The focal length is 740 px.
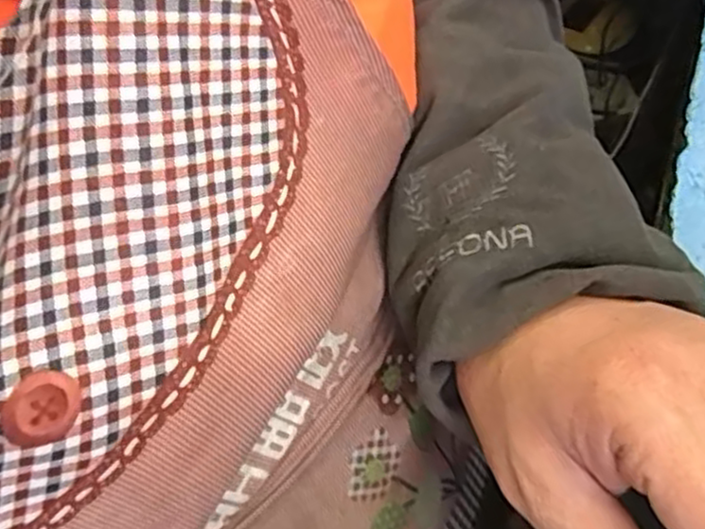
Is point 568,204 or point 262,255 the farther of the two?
point 568,204

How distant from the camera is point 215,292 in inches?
7.63

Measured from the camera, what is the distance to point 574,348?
225 millimetres

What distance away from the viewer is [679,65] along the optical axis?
1236mm

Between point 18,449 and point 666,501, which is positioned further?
point 666,501

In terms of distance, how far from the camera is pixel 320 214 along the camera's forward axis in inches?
8.67

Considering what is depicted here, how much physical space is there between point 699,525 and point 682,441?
2.1cm

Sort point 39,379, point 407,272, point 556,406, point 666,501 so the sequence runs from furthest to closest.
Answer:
point 407,272, point 556,406, point 666,501, point 39,379

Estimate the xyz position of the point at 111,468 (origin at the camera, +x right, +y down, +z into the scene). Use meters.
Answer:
(-0.058, 0.049, 0.187)

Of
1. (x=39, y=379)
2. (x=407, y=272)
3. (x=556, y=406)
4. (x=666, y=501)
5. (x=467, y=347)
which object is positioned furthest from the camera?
(x=407, y=272)

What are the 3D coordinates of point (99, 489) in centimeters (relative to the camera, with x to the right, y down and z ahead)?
(-6.1, 5.4, 18.8)

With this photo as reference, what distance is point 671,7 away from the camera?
122.7cm

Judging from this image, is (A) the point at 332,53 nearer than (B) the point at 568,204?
Yes

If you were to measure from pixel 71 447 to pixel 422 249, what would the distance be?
14.3cm

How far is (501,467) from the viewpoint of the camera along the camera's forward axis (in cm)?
24.2

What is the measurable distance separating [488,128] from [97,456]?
0.183m

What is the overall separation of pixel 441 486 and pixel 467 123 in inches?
6.70

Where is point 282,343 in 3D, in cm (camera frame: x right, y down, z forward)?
(-2.0, 2.2, 21.8)

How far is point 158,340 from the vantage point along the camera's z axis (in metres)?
0.184

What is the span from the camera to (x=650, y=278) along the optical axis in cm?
25.2

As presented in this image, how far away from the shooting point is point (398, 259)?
0.290 m

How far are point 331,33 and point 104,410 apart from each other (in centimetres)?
11.6
